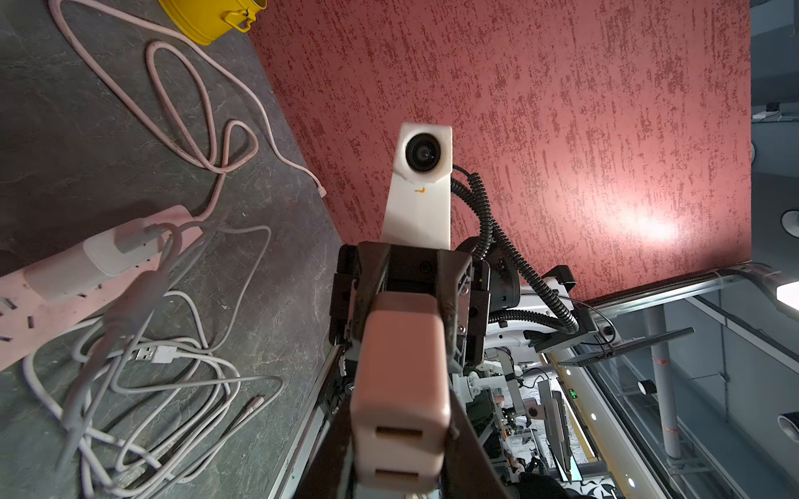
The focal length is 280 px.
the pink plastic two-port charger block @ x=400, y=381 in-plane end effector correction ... Right: 0.0 inches, up: 1.0 inches.
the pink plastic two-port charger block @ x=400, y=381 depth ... 2.9 inches.
